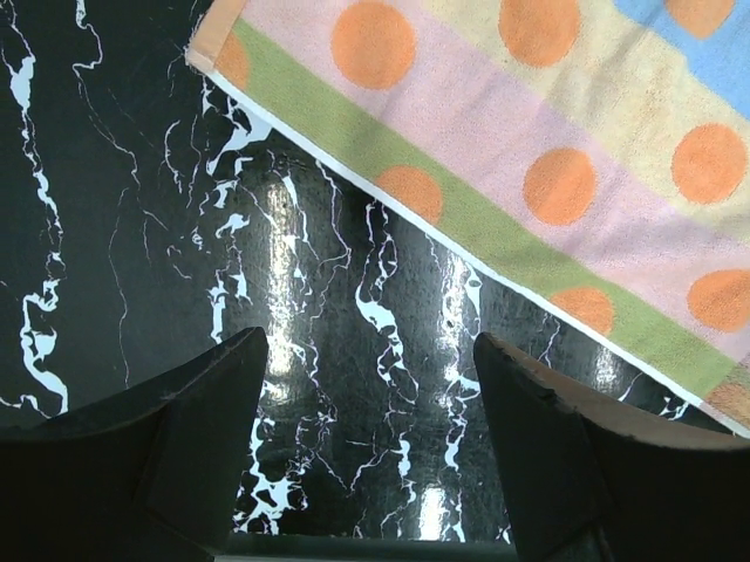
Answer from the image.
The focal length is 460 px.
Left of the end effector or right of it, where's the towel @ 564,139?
Right.
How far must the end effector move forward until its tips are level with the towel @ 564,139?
About 15.2 cm.
